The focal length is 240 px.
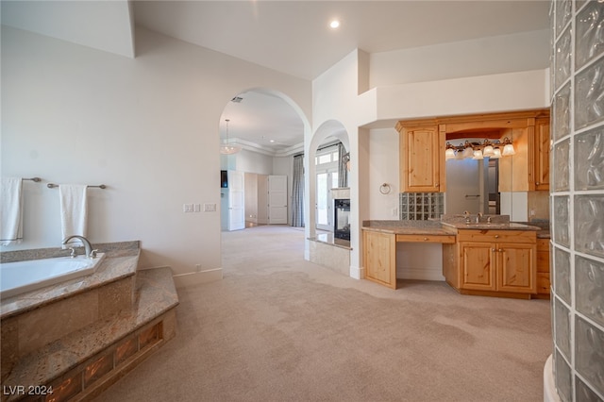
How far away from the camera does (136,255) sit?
288 centimetres

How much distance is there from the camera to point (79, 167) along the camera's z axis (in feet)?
9.15

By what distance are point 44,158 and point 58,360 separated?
2.28 metres

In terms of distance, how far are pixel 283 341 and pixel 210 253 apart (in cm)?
194

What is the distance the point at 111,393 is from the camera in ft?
4.99

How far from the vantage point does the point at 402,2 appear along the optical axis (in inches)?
108

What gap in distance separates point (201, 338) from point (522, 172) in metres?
4.29

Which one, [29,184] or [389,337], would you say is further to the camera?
[29,184]

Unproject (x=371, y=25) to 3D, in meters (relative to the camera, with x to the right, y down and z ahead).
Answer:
(0.88, -2.23, 3.10)

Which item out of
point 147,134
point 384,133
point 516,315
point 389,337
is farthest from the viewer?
point 384,133

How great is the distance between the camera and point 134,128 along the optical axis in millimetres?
3051

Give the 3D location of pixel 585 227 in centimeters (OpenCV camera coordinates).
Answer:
(116, 11, 100)

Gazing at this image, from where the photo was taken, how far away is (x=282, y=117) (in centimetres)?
662

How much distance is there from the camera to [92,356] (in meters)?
1.52

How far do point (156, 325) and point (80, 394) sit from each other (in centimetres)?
59

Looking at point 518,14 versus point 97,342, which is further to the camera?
point 518,14

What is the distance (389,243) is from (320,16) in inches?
117

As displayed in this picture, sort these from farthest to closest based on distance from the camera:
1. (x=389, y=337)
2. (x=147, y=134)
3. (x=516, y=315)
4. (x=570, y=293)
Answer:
(x=147, y=134), (x=516, y=315), (x=389, y=337), (x=570, y=293)

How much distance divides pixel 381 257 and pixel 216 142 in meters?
2.89

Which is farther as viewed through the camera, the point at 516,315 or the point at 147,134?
the point at 147,134

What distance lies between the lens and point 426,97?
127 inches

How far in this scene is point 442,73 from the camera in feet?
11.5

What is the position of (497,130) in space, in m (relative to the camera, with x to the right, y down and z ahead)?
(2.75, -0.99, 3.43)
